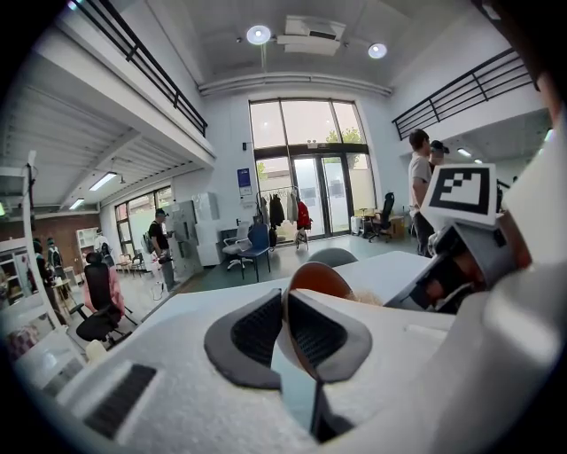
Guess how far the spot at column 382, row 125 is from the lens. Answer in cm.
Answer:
Maybe 317.8 cm.
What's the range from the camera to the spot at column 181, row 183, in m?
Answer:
Close to 2.976 m.
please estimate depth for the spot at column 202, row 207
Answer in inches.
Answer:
Around 108.4 in.
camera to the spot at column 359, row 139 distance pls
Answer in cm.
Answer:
Estimated at 352.9 cm.
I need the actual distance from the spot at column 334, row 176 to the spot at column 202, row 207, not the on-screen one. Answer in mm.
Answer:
They're about 3527 mm apart.
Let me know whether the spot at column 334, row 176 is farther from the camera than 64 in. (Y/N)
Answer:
Y.
